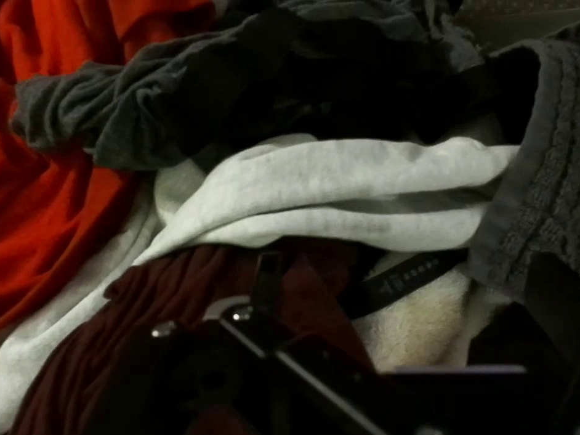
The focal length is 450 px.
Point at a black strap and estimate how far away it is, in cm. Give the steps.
Position in the image: (399, 283)
Edges: (397, 264), (411, 292)
Apparent size = √((411 − 397)² + (292 − 264)²) = 31 px
Real size ≈ 1.6 cm
Distance = focal length × real size ÷ apparent size = 450 × 1.6 ÷ 31 = 23.2 cm
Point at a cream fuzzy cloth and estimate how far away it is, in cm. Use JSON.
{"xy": [416, 326], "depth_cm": 22.4}
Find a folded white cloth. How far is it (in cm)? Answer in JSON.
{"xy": [354, 172], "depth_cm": 21.3}
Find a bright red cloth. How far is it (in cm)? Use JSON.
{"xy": [16, 215], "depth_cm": 32.1}
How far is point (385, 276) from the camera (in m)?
0.231
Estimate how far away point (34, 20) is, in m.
0.348
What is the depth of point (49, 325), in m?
0.263
